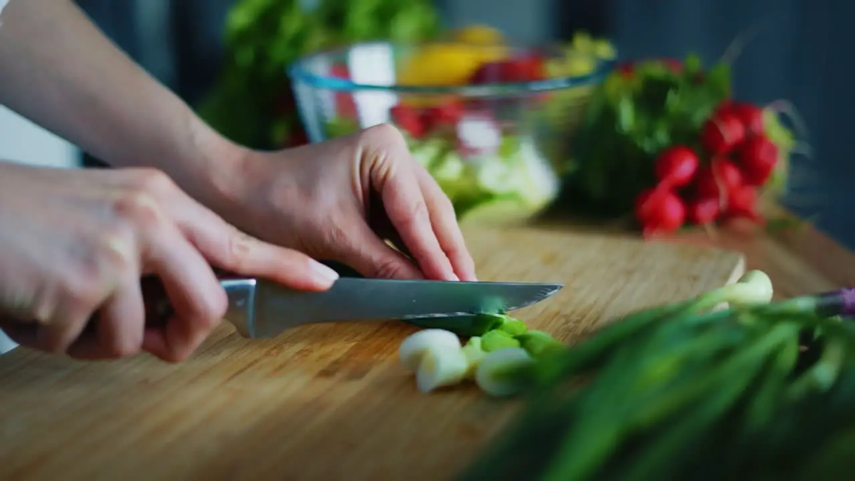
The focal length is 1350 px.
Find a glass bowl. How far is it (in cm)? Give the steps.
Pixel: (461, 113)
Edges: (292, 79), (571, 133)
Apparent size = sqrt((571 - 292)^2 + (133 - 79)^2) = 284 px
Real size ≈ 20.7 cm
Distance = focal length * real size / apparent size = 1350 * 20.7 / 284 = 98.4 cm
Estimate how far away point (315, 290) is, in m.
0.728
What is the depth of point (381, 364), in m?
0.741
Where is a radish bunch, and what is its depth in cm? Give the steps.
Pixel: (711, 173)
Edges: (642, 229), (763, 128)
Apparent size = sqrt((763 - 642)^2 + (229 - 128)^2) = 158 px
Real size ≈ 11.4 cm
Distance = focal length * real size / apparent size = 1350 * 11.4 / 158 = 97.4 cm
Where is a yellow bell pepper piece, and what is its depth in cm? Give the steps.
Pixel: (447, 63)
Edges: (397, 75), (506, 49)
Apparent size = sqrt((506 - 397)^2 + (75 - 49)^2) = 112 px
Real size ≈ 8.9 cm
Distance = focal length * real size / apparent size = 1350 * 8.9 / 112 = 107.3 cm
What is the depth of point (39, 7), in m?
0.787
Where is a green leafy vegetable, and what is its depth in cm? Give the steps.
Pixel: (640, 127)
Edges: (574, 192), (723, 64)
Apparent size = sqrt((723 - 574)^2 + (192 - 64)^2) = 196 px
Real size ≈ 14.5 cm
Distance = focal length * real size / apparent size = 1350 * 14.5 / 196 = 99.9 cm
